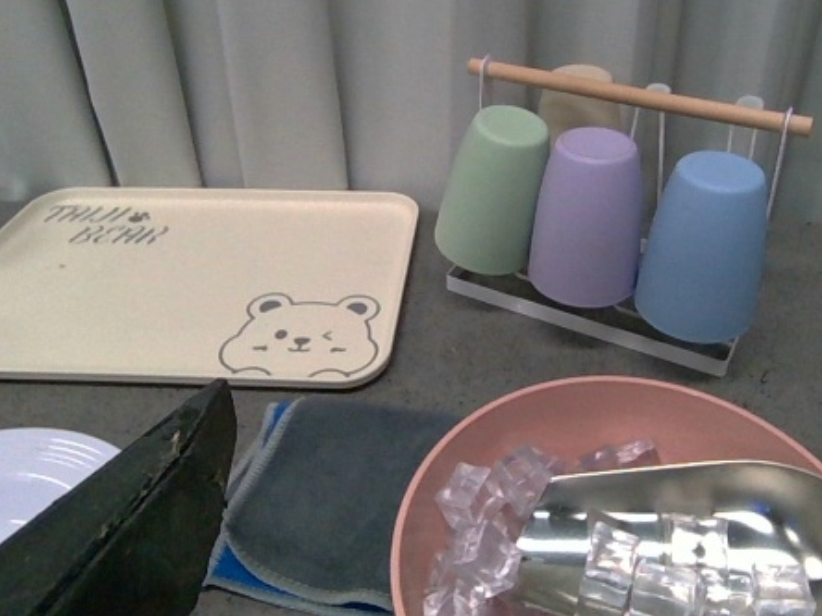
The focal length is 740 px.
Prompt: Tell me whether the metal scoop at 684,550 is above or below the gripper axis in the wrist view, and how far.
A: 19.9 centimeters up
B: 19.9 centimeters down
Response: B

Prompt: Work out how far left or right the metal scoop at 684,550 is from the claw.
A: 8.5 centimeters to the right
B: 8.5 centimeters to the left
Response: A

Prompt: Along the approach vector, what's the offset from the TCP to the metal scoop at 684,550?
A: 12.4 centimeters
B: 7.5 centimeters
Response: A

